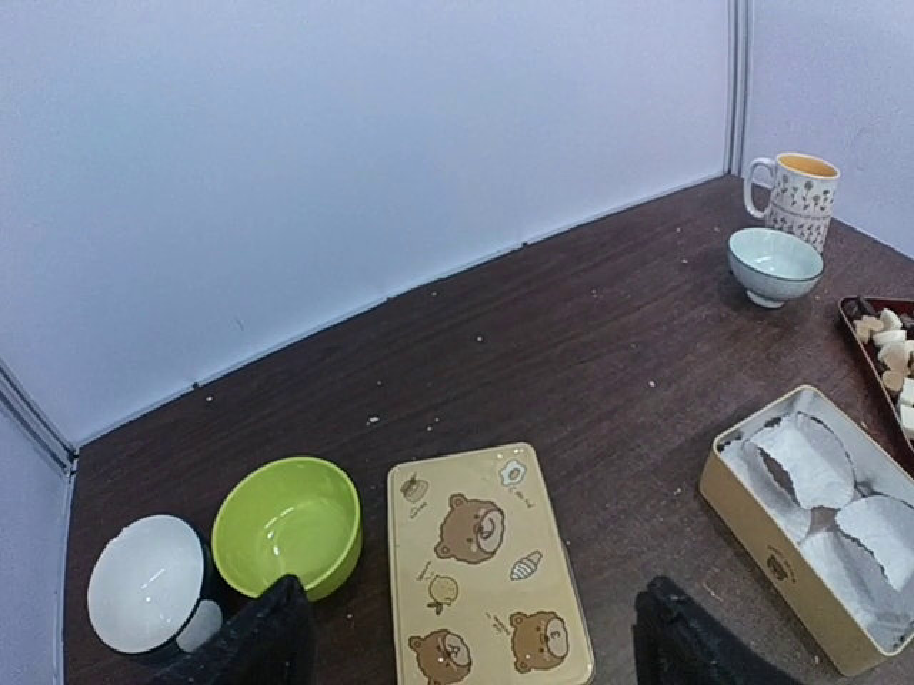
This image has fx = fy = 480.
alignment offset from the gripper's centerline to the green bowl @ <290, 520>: Left 14.1 cm; down 16.7 cm
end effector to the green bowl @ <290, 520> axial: 19.3 cm
